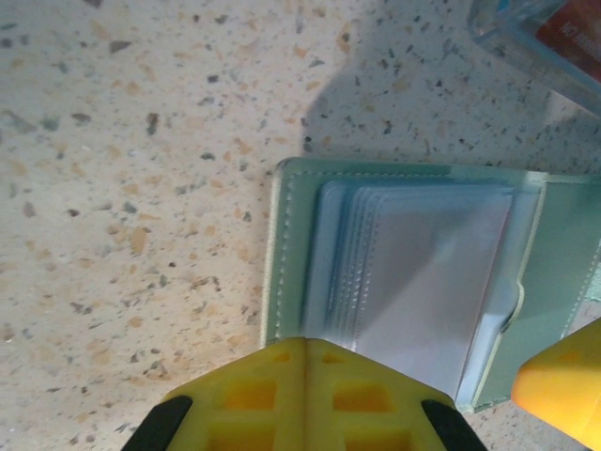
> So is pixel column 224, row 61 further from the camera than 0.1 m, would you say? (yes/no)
no
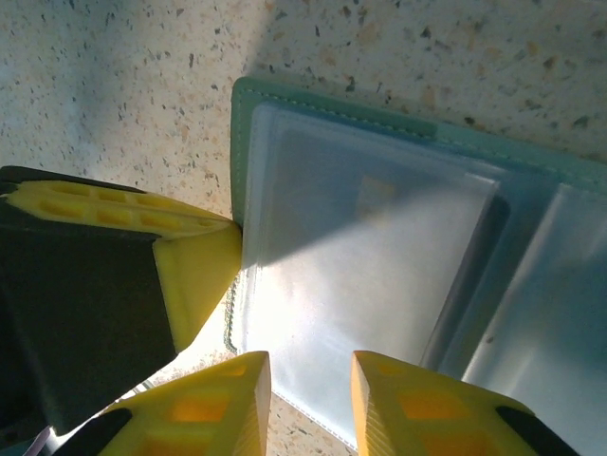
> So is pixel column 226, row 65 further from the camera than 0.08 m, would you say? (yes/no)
yes
